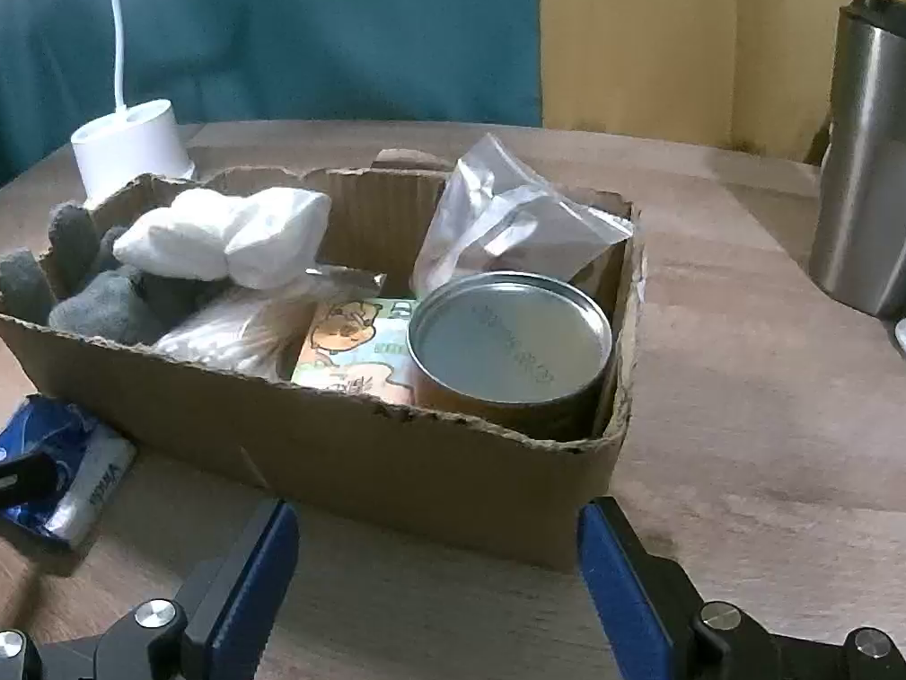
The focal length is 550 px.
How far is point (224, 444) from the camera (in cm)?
17.2
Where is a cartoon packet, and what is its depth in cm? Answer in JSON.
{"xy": [356, 349], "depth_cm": 20.2}
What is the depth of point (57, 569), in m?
0.167
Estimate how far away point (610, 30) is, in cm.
35.7
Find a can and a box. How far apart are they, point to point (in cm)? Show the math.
Can: pixel (512, 349), depth: about 14.3 cm
Box: pixel (471, 483), depth: about 13.7 cm
Gap across the image: about 3.5 cm
Depth gap = 14.3 - 13.7 = 0.6 cm
Total distance = sqrt(gap across the image^2 + depth gap^2) = sqrt(3.5^2 + 0.6^2) = 3.6 cm
